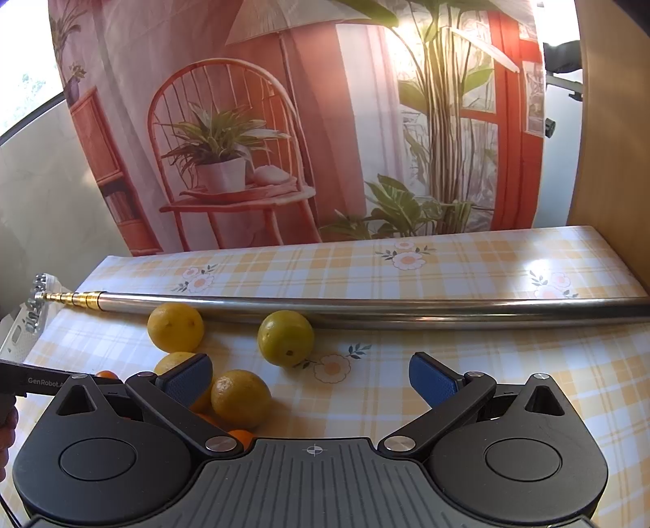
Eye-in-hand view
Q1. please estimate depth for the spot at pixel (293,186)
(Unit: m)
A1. Around 0.665 m.

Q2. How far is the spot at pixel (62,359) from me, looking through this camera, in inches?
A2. The camera is 12.6 in from the spot at pixel (62,359).

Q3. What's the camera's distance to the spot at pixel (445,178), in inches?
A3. Approximately 21.5 in.

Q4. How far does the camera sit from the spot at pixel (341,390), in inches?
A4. Somewhere near 9.2 in.

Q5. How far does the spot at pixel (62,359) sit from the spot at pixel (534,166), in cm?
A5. I'd say 88.6 cm.

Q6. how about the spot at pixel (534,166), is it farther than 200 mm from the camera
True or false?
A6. true

